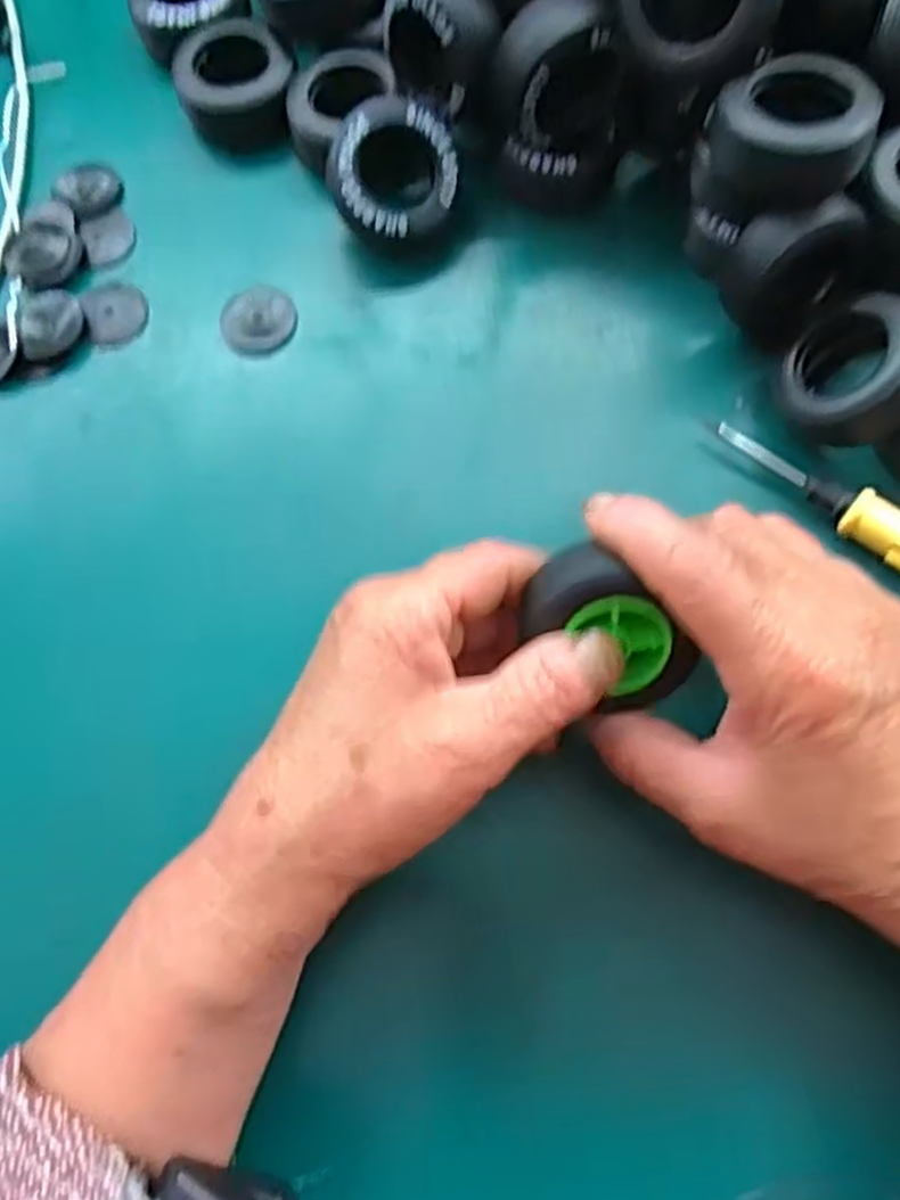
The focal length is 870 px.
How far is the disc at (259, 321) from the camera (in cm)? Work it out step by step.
Endpoints: (219, 321), (298, 321)
True size: about 3.0 cm
Size in pixels = 298 - 219 = 79 px
Distance from the camera = focal length * true size / size in pixels = 870 * 3.0 / 79 = 33.0 cm
